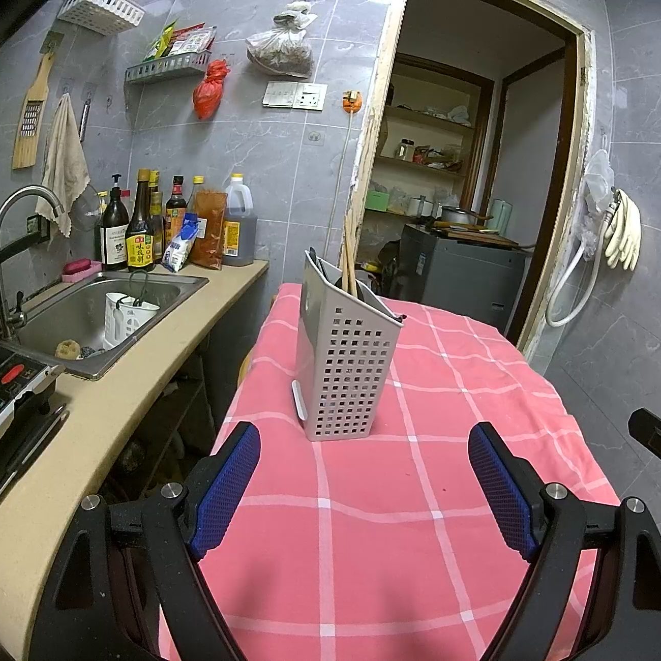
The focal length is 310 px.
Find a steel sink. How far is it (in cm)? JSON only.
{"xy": [100, 310], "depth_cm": 56.4}
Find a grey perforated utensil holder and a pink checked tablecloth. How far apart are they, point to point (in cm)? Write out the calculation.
Grey perforated utensil holder: at (344, 366), depth ≈ 27.1 cm
Pink checked tablecloth: at (385, 534), depth ≈ 21.8 cm
Offset in the image plane ≈ 13.9 cm
Depth offset = 27.1 − 21.8 = 5.3 cm
Distance = √(offset in the image plane² + depth offset²) = √(13.9² + 5.3²) = 14.9 cm
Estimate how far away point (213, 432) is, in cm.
104.2
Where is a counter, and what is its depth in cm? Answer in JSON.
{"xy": [121, 402], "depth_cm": 26.8}
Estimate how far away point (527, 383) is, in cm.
48.9
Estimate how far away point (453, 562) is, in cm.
20.0
